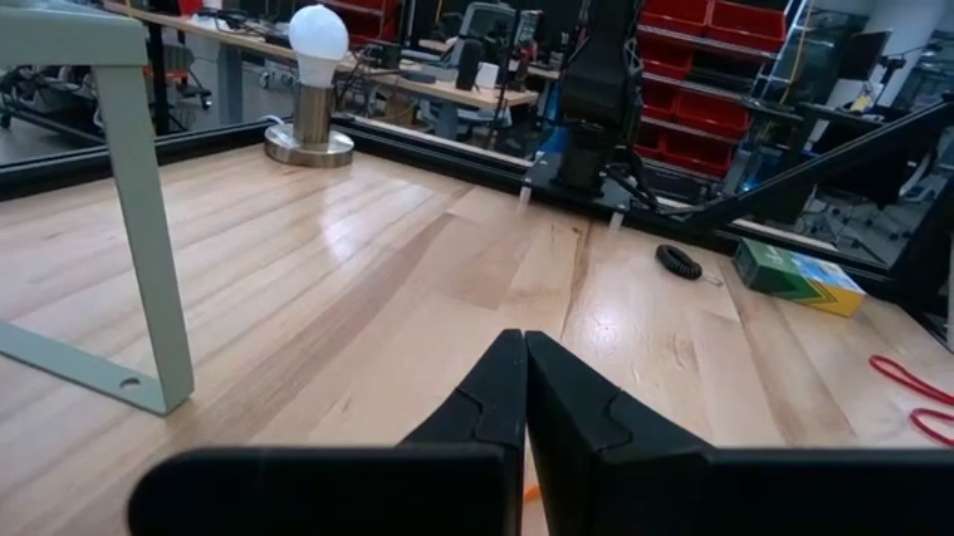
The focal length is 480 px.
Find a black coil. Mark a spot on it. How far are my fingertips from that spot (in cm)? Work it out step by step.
Where the fingertips would meet: at (525, 356), depth ≈ 11.0 cm
Black coil: at (674, 259), depth ≈ 46.4 cm
Ahead = object depth - fingertip depth = 46.4 - 11.0 = 35.4 cm
Right of the fingertips ≈ 17.6 cm
Down from the fingertips ≈ -3.1 cm
Distance = √(ahead² + right² + down²) = √(35.4² + 17.6² + (-3.1)²) = 39.7 cm
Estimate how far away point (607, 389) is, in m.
0.07
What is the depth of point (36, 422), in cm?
18.8
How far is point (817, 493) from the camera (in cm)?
3.5
